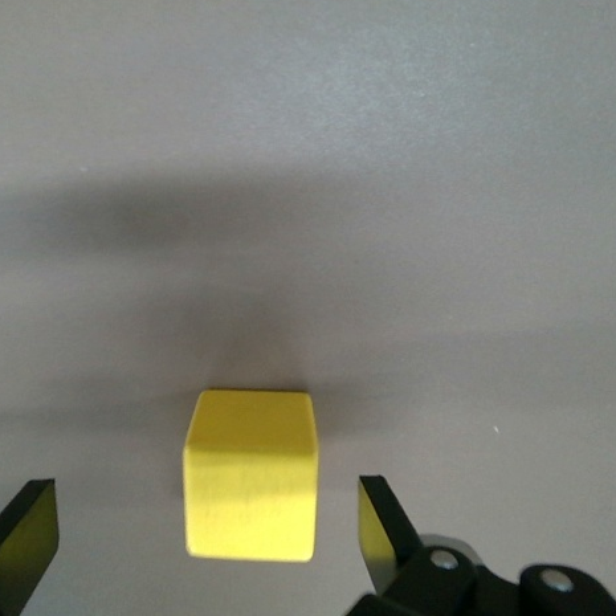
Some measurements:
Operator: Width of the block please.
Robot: I'd say 5.0 centimeters.
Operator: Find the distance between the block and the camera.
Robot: 19.0 centimeters from the camera.
